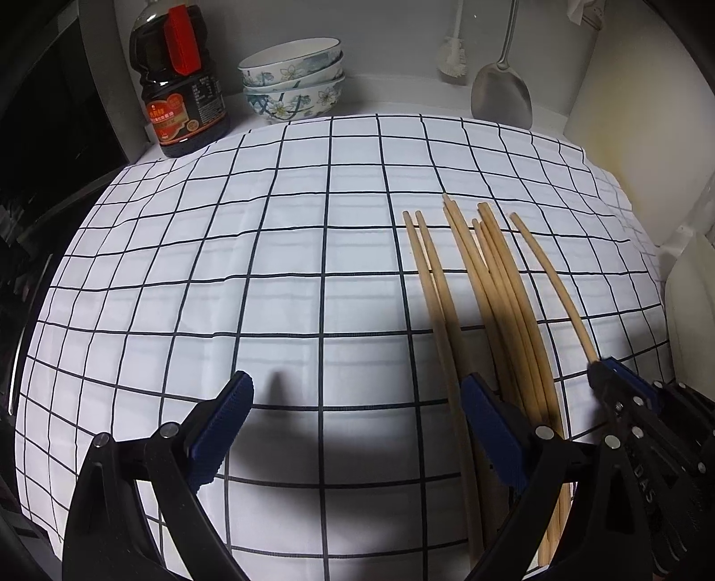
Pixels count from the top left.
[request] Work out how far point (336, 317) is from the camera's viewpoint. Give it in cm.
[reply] ~15.0 cm
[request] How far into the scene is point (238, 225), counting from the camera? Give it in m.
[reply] ~0.187 m
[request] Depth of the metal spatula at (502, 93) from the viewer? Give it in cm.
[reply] ~22.5 cm
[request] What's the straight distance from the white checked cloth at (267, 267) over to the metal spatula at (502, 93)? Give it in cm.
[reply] ~32.9 cm
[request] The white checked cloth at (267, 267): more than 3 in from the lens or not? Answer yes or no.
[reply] Yes
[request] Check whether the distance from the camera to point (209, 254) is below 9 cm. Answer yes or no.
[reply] No
